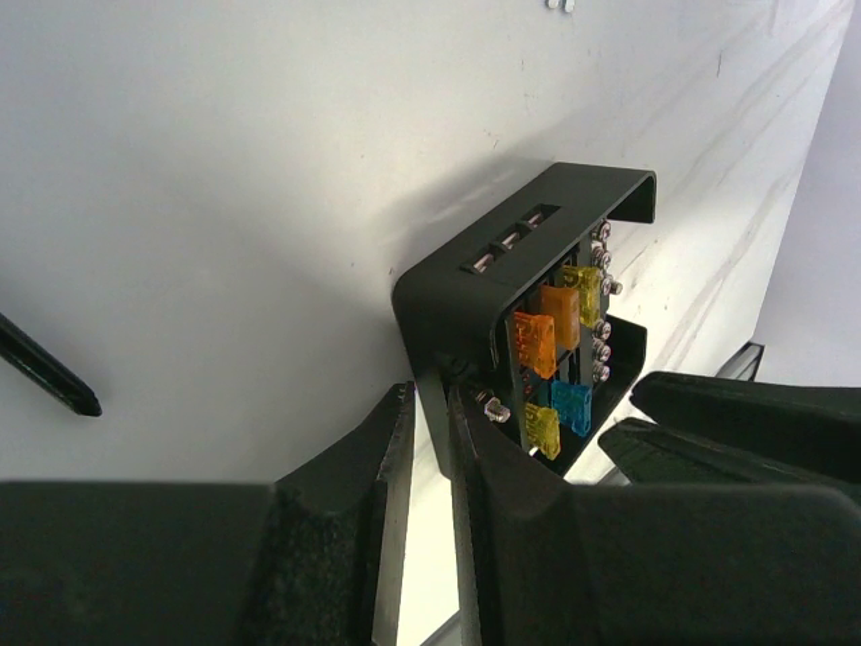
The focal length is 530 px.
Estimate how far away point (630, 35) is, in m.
0.193
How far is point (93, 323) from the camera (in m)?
0.086
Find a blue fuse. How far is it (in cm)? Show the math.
Location: (572, 400)
Endpoints: (556, 409), (589, 409)
Span in pixels = 589 − 556 = 33 px
True span ≈ 1.1 cm
Depth = focal length × true span / span in pixels = 530 × 1.1 / 33 = 17.7 cm
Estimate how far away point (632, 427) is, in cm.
15.0
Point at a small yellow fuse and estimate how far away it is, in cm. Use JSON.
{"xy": [542, 420], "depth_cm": 16.3}
